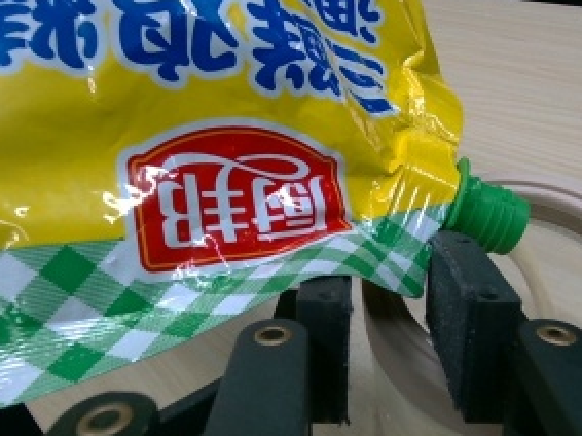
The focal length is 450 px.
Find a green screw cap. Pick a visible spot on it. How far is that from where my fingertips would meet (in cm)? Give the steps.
Where the fingertips would meet: at (386, 270), depth ~ 11.2 cm
Green screw cap: at (488, 212), depth ~ 10.0 cm
Forward = object depth - fingertip depth = 10.0 - 11.2 = -1.2 cm
Right of the fingertips ~ 2.2 cm
Down from the fingertips ~ -1.4 cm
Straight-line distance = sqrt(forward**2 + right**2 + down**2) = sqrt((-1.2)**2 + 2.2**2 + (-1.4)**2) = 2.9 cm
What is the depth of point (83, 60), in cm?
8.2
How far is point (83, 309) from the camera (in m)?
0.082
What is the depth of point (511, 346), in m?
0.075
